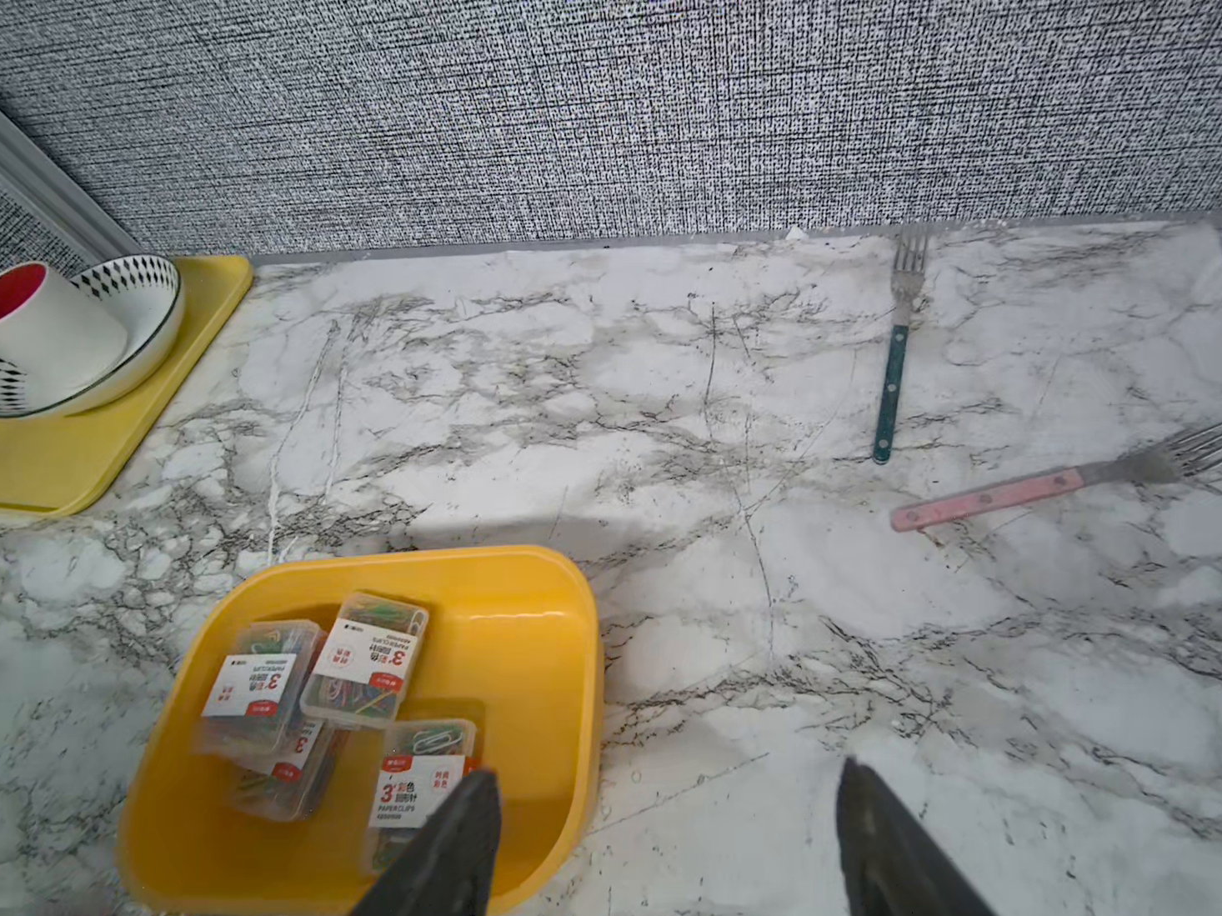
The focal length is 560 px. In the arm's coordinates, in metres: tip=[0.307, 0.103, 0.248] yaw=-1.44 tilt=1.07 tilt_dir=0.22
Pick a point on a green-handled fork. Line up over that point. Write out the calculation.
Green-handled fork: at (894, 379)
Where the gripper would land: (739, 864)
Offset right in the image ~ 0.132 m
Offset up in the image ~ 0.285 m
Image right, in the arm's axes = (cos(yaw), sin(yaw)) = (cos(-1.44), sin(-1.44)) = (0.130, -0.991)
Image up, in the arm's axes = (-sin(yaw), cos(yaw)) = (0.991, 0.130)
Move = offset right * image right + offset up * image up = 0.132 * (0.130, -0.991) + 0.285 * (0.991, 0.130) = (0.300, -0.094) m
New position = tip + move = (0.307, 0.103) + (0.300, -0.094) = (0.607, 0.009) m
Distance to move = sqrt(0.300**2 + (-0.094)**2) = 0.314 m
Lined up before moving (within 0.02 m)? 0.314 >= 0.02, so no
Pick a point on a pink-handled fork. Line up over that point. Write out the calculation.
Pink-handled fork: at (1006, 498)
Where the gripper would land: (739, 864)
Offset right in the image ~ 0.183 m
Offset up in the image ~ 0.188 m
Image right, in the arm's axes = (cos(yaw), sin(yaw)) = (cos(-1.44), sin(-1.44)) = (0.130, -0.991)
Image up, in the arm's axes = (-sin(yaw), cos(yaw)) = (0.991, 0.130)
Move = offset right * image right + offset up * image up = 0.183 * (0.130, -0.991) + 0.188 * (0.991, 0.130) = (0.210, -0.157) m
New position = tip + move = (0.307, 0.103) + (0.210, -0.157) = (0.517, -0.054) m
Distance to move = sqrt(0.210**2 + (-0.157)**2) = 0.262 m
Lined up before moving (within 0.02 m)? 0.262 >= 0.02, so no
